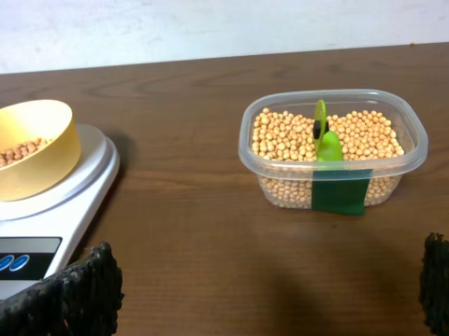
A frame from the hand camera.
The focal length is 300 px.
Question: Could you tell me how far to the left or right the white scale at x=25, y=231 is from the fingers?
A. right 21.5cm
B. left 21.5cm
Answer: B

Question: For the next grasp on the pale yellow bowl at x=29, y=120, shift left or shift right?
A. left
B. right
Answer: A

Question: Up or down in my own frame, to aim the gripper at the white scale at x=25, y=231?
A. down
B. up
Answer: A

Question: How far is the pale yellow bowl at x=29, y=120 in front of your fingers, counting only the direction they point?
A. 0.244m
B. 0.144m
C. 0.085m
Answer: A

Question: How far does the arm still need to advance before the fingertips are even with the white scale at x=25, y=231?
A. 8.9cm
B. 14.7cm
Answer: B

